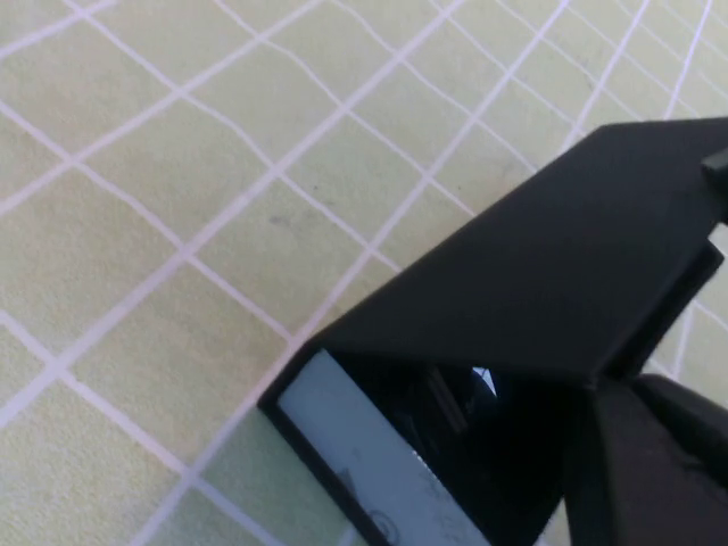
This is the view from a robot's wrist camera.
Depth of point (x=56, y=247) from the viewer? A rough figure will do.
=> 17 cm or so.
For the log: distance between point (x=289, y=497) and point (x=266, y=225)? A rough figure will do.
=> 8 cm or so.
Along the viewing direction, how far away is point (x=168, y=472)? A rough figure will do.
=> Depth: 16 cm.
